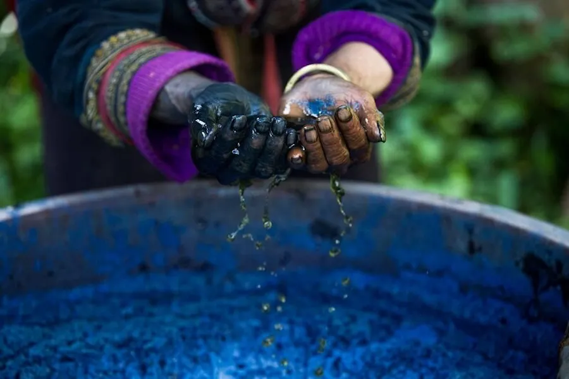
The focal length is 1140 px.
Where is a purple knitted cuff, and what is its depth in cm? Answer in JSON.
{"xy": [144, 98], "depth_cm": 112.7}
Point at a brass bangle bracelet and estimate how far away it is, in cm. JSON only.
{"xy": [314, 71], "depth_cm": 113.9}
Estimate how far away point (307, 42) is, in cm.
123.4
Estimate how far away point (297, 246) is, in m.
1.264
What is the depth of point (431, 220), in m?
1.201
